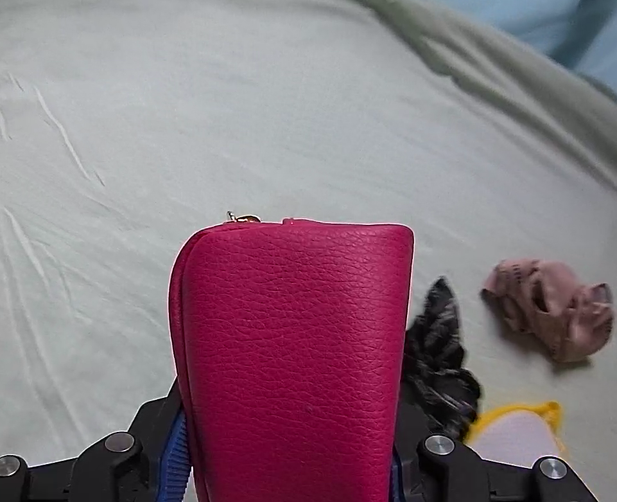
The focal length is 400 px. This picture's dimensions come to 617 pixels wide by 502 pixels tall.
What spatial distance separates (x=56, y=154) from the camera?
0.912ft

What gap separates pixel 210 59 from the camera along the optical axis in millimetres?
357

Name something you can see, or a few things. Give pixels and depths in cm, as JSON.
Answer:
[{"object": "pale green bedsheet", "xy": [24, 146], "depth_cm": 27.6}, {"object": "magenta pebbled-leather zip pouch", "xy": [294, 384], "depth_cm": 7.7}]

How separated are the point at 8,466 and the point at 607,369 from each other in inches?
16.55

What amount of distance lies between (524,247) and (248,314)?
319 mm

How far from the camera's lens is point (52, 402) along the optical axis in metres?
0.199

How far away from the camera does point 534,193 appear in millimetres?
356

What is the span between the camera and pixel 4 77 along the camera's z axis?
311 mm

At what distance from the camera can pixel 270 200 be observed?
0.966ft

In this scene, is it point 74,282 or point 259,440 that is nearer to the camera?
point 259,440

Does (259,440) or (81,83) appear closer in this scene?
(259,440)

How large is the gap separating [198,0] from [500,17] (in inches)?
24.14

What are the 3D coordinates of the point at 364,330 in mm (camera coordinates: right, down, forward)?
(11, 16, 79)

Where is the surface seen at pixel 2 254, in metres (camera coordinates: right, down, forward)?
(-0.228, -0.001, 0.232)

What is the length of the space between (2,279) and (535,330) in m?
0.409

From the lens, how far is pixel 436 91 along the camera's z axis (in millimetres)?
395

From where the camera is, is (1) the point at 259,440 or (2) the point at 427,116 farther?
(2) the point at 427,116

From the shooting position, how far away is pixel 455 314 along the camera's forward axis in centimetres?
24.9
